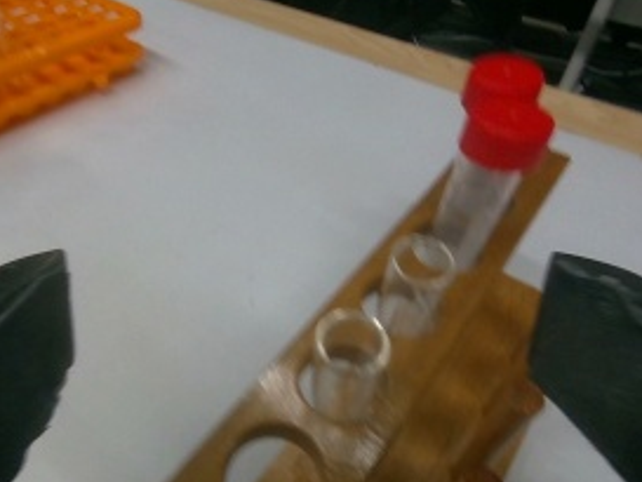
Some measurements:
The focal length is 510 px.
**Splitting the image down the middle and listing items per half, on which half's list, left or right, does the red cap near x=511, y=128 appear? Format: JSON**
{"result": "right"}

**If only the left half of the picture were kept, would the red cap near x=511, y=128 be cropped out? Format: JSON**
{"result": "yes"}

